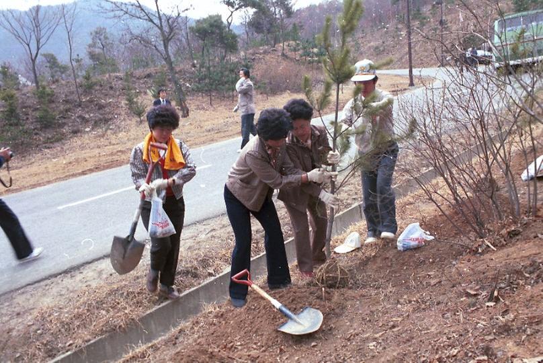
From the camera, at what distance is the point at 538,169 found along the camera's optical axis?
355 centimetres

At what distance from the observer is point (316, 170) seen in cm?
333

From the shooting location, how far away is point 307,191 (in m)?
3.53

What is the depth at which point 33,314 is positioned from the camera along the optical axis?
12.3 ft

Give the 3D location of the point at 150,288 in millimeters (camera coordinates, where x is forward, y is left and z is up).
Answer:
(3824, 987, -871)

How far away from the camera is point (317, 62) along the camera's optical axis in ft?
92.2

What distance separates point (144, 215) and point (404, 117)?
2186 mm

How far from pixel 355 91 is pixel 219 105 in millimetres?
18315

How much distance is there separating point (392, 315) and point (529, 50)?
2197 mm

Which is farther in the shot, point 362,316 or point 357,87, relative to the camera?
point 357,87

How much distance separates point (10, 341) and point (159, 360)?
1.25 m

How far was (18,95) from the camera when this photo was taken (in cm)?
1764

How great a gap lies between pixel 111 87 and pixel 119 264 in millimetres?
18271

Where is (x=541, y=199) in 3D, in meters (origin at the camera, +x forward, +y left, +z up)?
(3.98, -2.30, -0.16)

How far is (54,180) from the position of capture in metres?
9.07

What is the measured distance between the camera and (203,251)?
4.72 meters

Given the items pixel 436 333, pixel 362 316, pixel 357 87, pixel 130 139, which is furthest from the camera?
pixel 130 139

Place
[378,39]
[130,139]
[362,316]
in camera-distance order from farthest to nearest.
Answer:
[378,39] → [130,139] → [362,316]

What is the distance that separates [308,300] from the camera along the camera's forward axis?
319 cm

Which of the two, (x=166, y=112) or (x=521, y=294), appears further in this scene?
(x=166, y=112)

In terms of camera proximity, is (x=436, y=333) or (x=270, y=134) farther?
(x=270, y=134)

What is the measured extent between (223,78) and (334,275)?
20.6 meters

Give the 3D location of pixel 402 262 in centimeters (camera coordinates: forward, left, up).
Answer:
(372, -104, -65)
